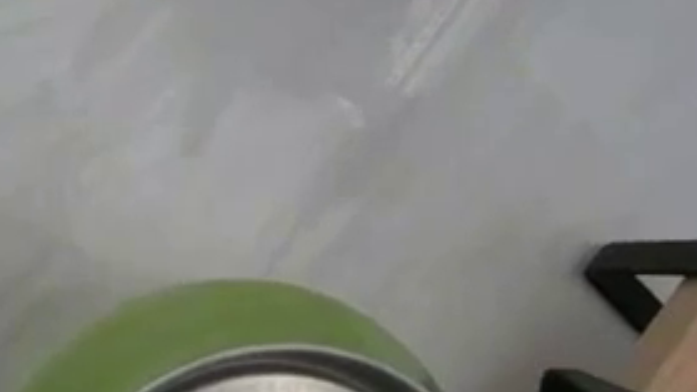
**Question:** Quick one: the surface at 156,56 nearer the lens than the surface at 595,330? (yes/no)
**Answer:** Yes.

**Question:** Between the surface at 248,338 and the surface at 600,210, which is further from where the shot was taken?
**Answer:** The surface at 600,210.

**Question:** How far back from the lens is the surface at 650,313, in centimetres?
**Answer:** 24.4 centimeters.

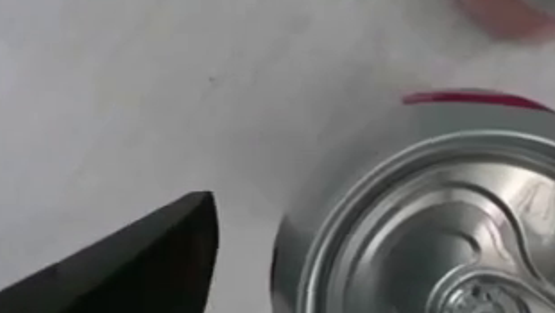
**Question:** Quick one: the surface at 477,34 nearer the lens than the surface at 534,303? (yes/no)
**Answer:** No.

**Question:** Between the surface at 520,299 and the surface at 496,59, which is further from where the shot was taken?
**Answer:** The surface at 496,59.

**Question:** How far back from the lens is the surface at 537,245, in centimetres?
**Answer:** 9.7 centimeters.

